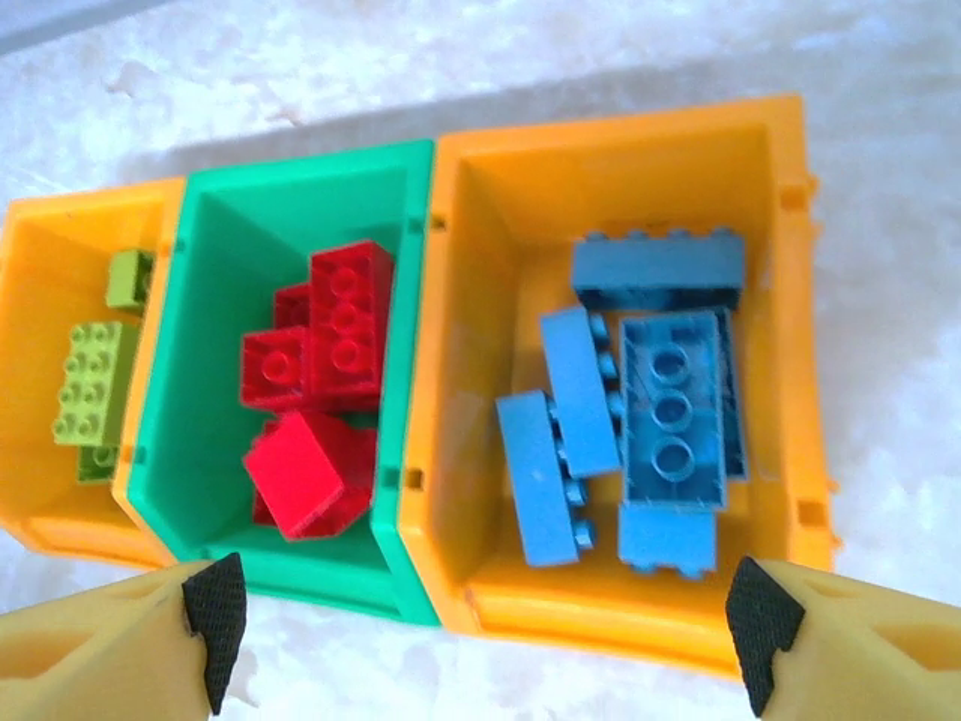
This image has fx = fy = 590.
If the arm jogs its gripper a bit to the right in the camera image, does that move it toward or away from the studs-up lime brick seen at column 98, row 367? Answer: away from
Suppose a robot must pull the green brick seen at column 98, row 458, not push it, so it ends up further off-centre in the image. Which side of the green brick seen at column 98, row 458 should the gripper hold, left or right? Answer: left
To get the green brick seen at column 98, row 458 out of the picture by the longest sideways route, do I slide it right or left? Answer: right
Which side of the studs-up lime brick seen at column 98, row 367 do I nudge, left or right, so it ends up closer to the middle of the image? Answer: left
